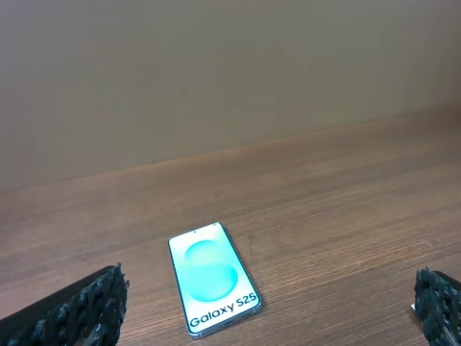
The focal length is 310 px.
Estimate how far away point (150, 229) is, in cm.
42.1
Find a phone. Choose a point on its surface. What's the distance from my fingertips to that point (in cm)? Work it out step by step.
Where the fingertips would meet: at (274, 284), depth: about 9.5 cm
Phone: at (220, 297), depth: about 29.9 cm
Ahead = object depth - fingertip depth = 29.9 - 9.5 = 20.4 cm
Right of the fingertips: about -5.4 cm
Down from the fingertips: about 8.5 cm
Distance = sqrt(ahead^2 + right^2 + down^2) = sqrt(20.4^2 + (-5.4)^2 + 8.5^2) = 22.8 cm
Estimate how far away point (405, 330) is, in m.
0.264
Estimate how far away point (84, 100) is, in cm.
52.4
